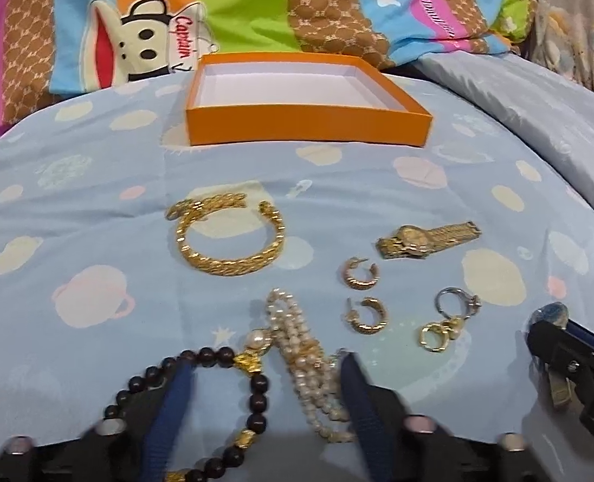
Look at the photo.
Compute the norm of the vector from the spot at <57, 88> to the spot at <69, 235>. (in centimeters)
37.8 centimetres
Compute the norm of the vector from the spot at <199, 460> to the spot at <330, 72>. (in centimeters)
44.7 centimetres
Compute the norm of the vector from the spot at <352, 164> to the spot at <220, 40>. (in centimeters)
38.1 centimetres
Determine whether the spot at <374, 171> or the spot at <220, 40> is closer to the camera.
The spot at <374, 171>
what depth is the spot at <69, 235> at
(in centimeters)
17.3 centimetres
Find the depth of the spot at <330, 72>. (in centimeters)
41.0 centimetres
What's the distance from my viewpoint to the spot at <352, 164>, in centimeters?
24.2 centimetres
